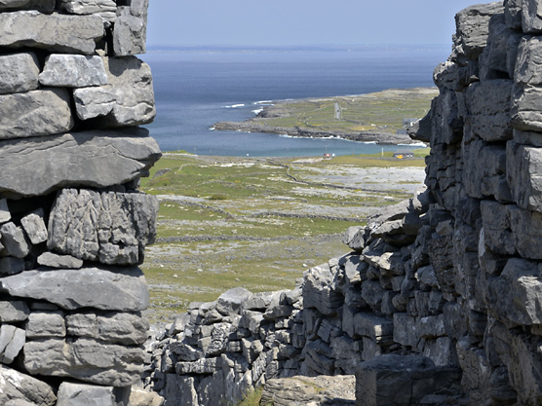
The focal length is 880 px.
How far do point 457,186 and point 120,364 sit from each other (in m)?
8.97

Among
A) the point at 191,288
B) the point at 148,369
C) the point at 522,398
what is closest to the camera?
the point at 522,398

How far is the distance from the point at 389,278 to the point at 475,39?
652 centimetres

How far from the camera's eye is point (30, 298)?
9.97m

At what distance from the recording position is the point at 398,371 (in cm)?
1572

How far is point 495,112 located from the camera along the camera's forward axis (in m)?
12.4

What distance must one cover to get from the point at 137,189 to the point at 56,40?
2080mm

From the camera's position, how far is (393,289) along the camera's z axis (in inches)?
762

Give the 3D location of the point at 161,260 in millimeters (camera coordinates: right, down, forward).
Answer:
(-6879, 3620, 55181)

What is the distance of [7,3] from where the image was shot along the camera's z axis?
30.7 feet

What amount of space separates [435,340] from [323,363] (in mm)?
4584

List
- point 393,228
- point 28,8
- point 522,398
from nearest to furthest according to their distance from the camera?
point 28,8, point 522,398, point 393,228

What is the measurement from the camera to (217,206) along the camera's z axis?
77197mm

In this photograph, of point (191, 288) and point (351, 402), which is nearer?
point (351, 402)

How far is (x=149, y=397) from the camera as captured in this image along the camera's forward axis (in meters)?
15.4

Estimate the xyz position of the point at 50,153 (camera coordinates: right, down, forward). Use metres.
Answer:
(-2.41, -0.54, 9.67)

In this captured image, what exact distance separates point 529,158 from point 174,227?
58.4 meters

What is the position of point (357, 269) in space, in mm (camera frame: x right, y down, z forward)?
(2044, 1572, 20689)

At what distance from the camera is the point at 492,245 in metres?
11.9

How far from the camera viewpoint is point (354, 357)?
2029cm

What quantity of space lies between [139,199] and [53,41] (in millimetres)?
1947

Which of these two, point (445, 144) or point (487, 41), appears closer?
point (487, 41)

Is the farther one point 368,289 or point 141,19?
point 368,289
